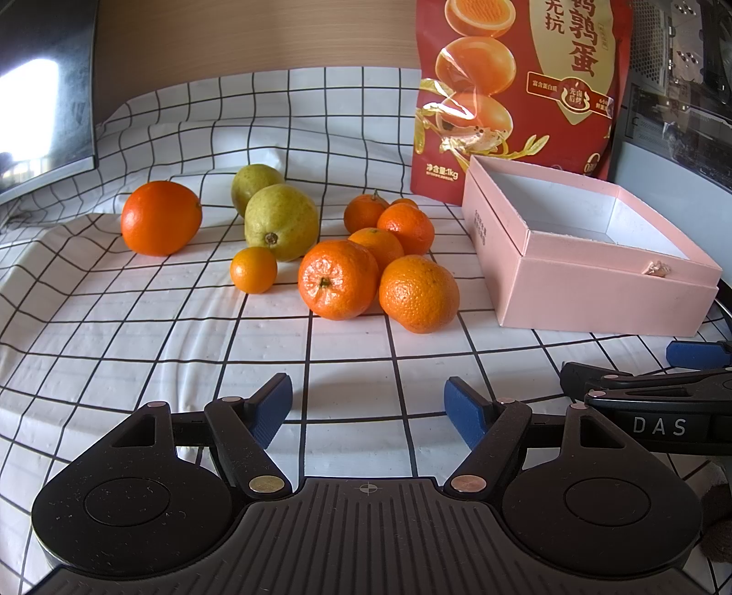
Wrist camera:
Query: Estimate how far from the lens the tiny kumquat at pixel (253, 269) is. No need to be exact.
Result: The camera is 22 centimetres from the tiny kumquat at pixel (253, 269).
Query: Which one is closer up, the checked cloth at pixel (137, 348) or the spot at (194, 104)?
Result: Should be the checked cloth at pixel (137, 348).
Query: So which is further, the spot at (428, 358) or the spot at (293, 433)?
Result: The farther one is the spot at (428, 358).
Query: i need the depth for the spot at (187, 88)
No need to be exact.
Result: It's about 35 centimetres away.
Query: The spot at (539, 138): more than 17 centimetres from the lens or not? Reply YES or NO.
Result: YES.
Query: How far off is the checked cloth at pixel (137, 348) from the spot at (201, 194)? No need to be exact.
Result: Close to 22 centimetres.
